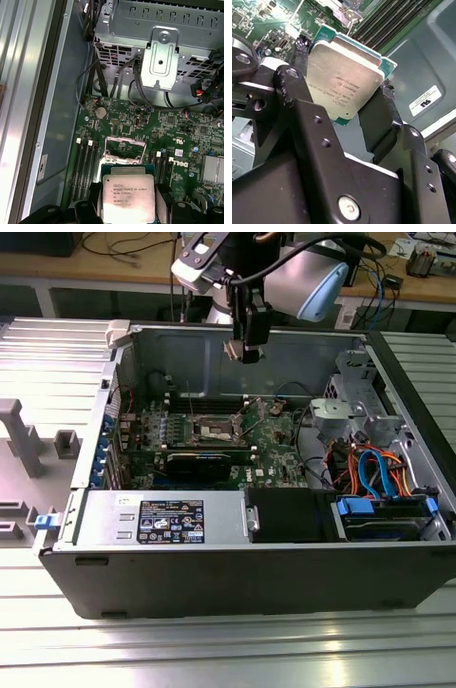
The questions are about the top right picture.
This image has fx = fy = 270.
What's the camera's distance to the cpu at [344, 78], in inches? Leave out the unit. 5.6
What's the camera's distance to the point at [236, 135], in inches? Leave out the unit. 11.8
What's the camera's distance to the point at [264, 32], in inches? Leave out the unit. 11.9
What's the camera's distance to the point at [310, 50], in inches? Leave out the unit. 5.4
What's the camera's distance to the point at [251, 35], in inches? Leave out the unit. 11.9
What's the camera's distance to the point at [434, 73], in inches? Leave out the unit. 9.7
